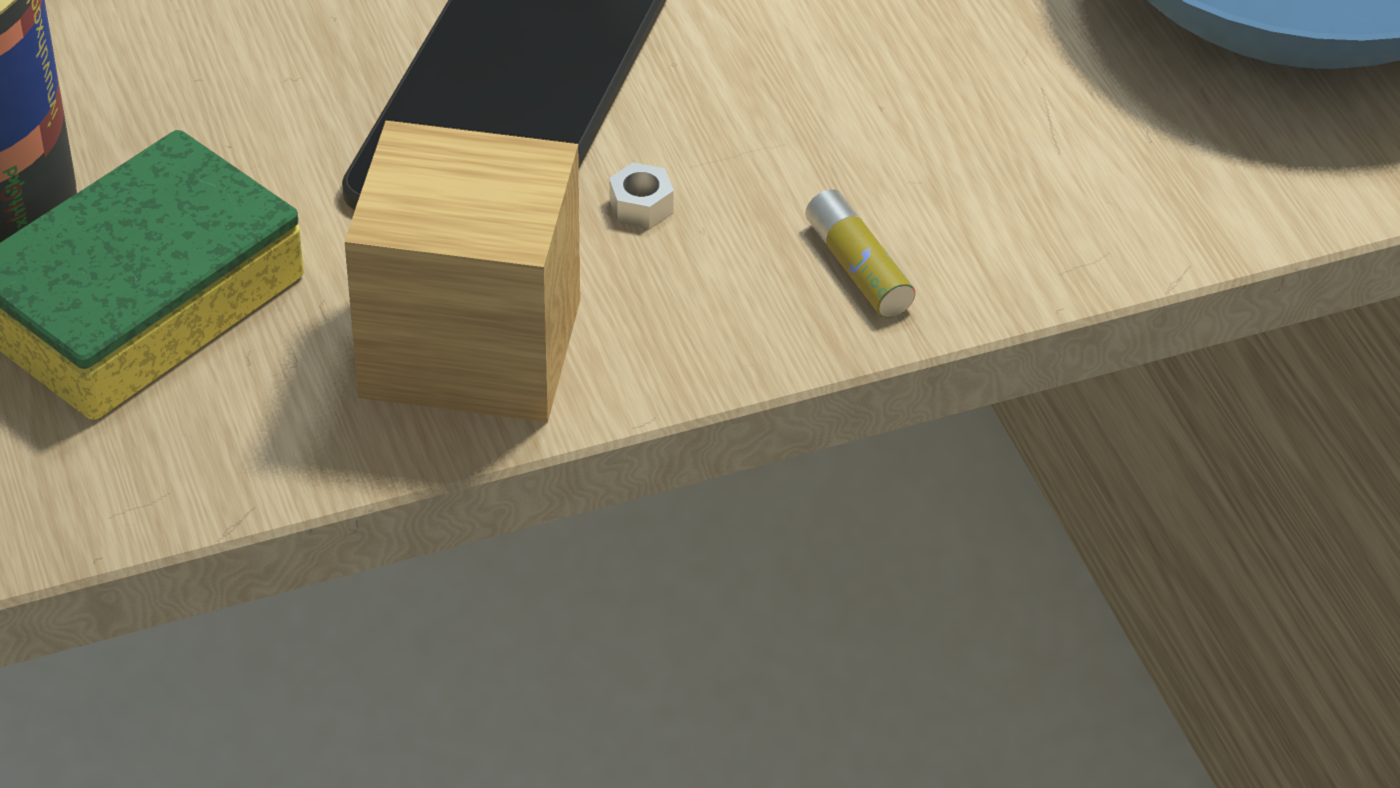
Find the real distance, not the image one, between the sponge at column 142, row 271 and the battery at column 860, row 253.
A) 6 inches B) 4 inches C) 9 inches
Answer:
C
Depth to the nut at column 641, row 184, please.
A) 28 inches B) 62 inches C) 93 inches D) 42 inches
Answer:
D
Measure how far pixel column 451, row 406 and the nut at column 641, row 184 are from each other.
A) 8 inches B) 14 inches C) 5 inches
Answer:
C
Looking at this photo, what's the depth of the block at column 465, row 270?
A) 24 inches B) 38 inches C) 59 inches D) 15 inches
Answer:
B
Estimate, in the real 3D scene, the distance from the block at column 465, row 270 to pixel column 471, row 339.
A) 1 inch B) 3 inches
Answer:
A
